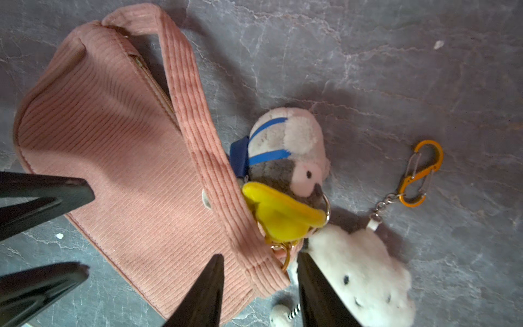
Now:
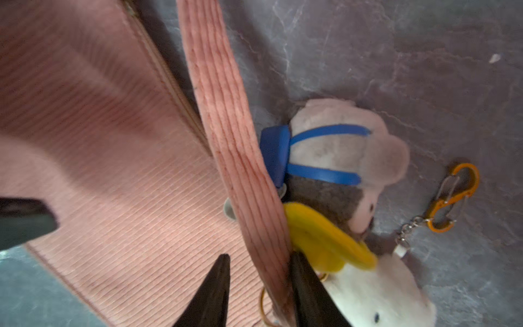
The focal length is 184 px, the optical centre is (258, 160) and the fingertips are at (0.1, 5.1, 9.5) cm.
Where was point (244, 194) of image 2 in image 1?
[210, 179]
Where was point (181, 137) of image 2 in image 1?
[179, 145]
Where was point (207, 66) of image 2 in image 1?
[183, 96]
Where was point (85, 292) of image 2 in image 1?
[122, 267]
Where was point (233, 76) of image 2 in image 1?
[200, 100]
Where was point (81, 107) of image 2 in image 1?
[113, 132]
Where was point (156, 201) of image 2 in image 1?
[167, 195]
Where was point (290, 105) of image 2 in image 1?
[263, 111]
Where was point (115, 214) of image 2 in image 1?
[139, 207]
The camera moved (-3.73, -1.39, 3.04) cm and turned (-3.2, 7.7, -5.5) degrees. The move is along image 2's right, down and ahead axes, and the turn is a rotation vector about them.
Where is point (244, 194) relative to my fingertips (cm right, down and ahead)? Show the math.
Match in image 1: (210, 179)
Lens distortion: small
Without the rotation = (210, 179) rotated by (3.2, -7.7, 5.5) degrees = (182, 163)
Parallax in x = 182 - 244 = -62 px
Pixels from centre = 182 - 258 = -76 px
Depth = (focal length · move right - pixels from centre · move ahead) / parallax = (184 · (-3.73) - (-76) · 3.04) / (-62) = (-686.32 - (-231.04)) / (-62) = -455.28 / (-62) = 7.3 cm
Right of the camera = (x - centre x) · depth / focal length = (244 - 258) · 7.3 / 184 = -0.6 cm
Down from the camera = (y - centre y) · depth / focal length = (194 - 160) · 7.3 / 184 = 1.3 cm
Offset = (right, down, depth) - fingertips = (-0.6, 1.3, 7.3) - (0.1, 5.1, 9.5) = (-0.7, -3.8, -2.2) cm
If I closed now, would that point be between the fingertips? no
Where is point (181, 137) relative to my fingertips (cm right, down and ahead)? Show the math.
Match in image 1: (179, 145)
Lens distortion: small
Without the rotation = (179, 145) rotated by (3.2, -7.7, 5.5) degrees = (150, 124)
Parallax in x = 150 - 181 = -31 px
Pixels from centre = 150 - 258 = -108 px
Depth = (focal length · move right - pixels from centre · move ahead) / parallax = (184 · (-3.73) - (-108) · 3.04) / (-31) = (-686.32 - (-328.32)) / (-31) = -358 / (-31) = 11.5 cm
Right of the camera = (x - centre x) · depth / focal length = (181 - 258) · 11.5 / 184 = -4.8 cm
Down from the camera = (y - centre y) · depth / focal length = (137 - 160) · 11.5 / 184 = -1.4 cm
Offset = (right, down, depth) - fingertips = (-4.8, -1.4, 11.5) - (0.1, 5.1, 9.5) = (-4.9, -6.5, 2.0) cm
If I closed now, would that point be between the fingertips? no
